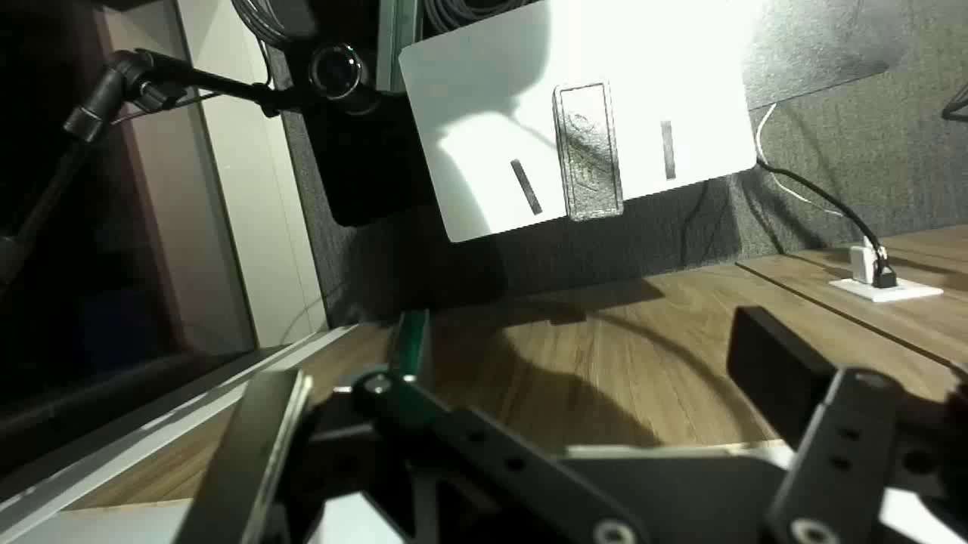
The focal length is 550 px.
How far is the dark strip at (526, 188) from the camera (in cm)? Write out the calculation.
Actual size ≈ 5.8 cm
Endpoints: (514, 160), (538, 213)
Size in the image = √((538 - 514)² + (213 - 160)²) = 58 px
Distance from the camera = focal length × actual size / size in the image = 550 × 5.8 / 58 = 55.0 cm
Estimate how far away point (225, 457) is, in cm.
9.1
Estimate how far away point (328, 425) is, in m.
0.110
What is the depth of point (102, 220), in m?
1.599
